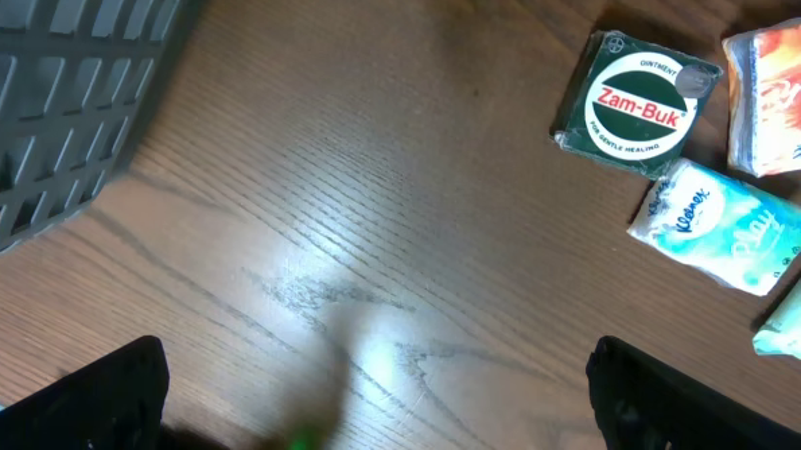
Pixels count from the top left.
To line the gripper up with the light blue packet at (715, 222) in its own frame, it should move 18.6 cm to the right and 3.8 cm down.
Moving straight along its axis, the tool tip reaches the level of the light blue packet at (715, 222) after 13.7 cm.
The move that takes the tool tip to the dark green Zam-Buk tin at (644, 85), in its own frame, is 14.2 cm to the right, 3.0 cm up and 16.2 cm forward.
